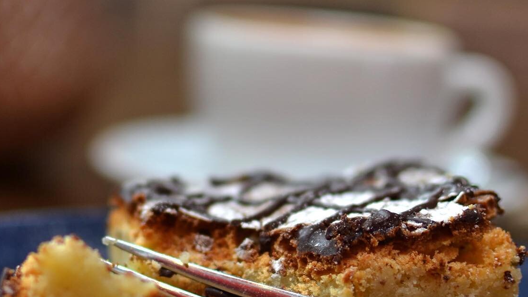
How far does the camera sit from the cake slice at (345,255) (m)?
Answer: 0.265 m
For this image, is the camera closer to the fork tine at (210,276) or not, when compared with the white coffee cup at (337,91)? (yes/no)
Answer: yes
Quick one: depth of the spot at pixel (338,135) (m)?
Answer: 0.445 m
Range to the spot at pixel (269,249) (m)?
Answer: 0.274 m
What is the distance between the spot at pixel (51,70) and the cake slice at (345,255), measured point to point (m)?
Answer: 0.193 m
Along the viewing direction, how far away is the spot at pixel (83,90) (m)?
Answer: 0.455 m
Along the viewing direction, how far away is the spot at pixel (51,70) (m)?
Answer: 0.432 m
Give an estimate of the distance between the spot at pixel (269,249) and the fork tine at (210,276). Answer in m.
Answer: 0.016 m
